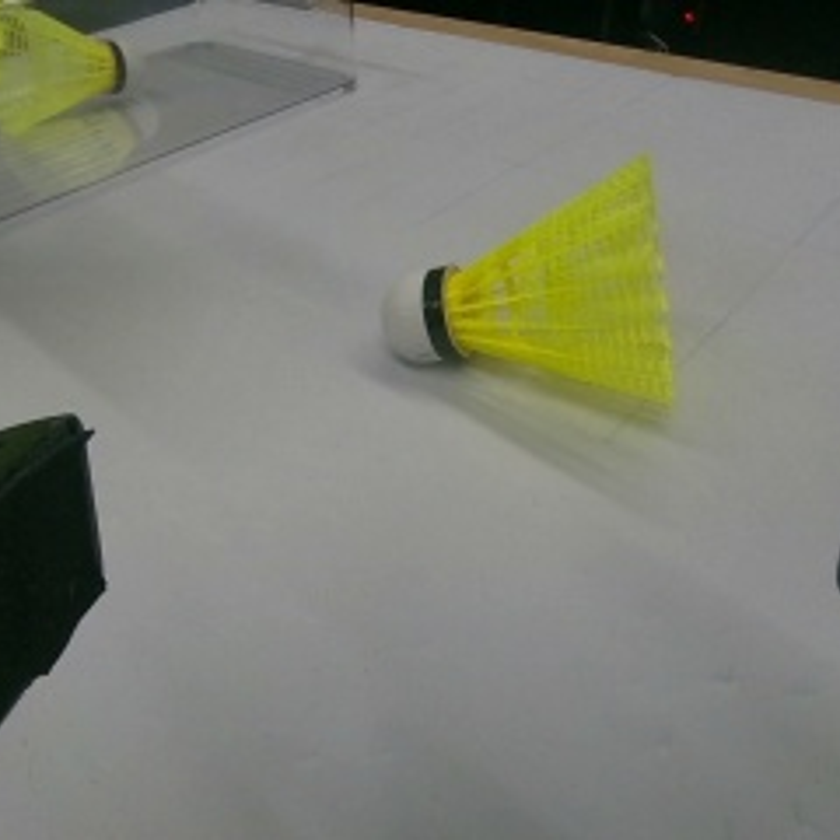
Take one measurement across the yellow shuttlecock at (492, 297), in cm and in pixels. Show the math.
Actual span ~ 7.3 cm
Edge pixels: (386, 308), (661, 280)
Span in the image = sqrt((661 - 386)**2 + (308 - 280)**2) = 276 px
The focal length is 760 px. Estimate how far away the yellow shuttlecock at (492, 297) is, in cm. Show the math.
Distance from the camera = focal length * actual span / span in the image = 760 * 7.3 / 276 = 20.1 cm
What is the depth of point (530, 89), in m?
0.406
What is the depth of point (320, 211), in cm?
30.4
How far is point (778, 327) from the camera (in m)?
0.233
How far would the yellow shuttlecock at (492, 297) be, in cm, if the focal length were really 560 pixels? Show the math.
Distance from the camera = focal length * actual span / span in the image = 560 * 7.3 / 276 = 14.8 cm
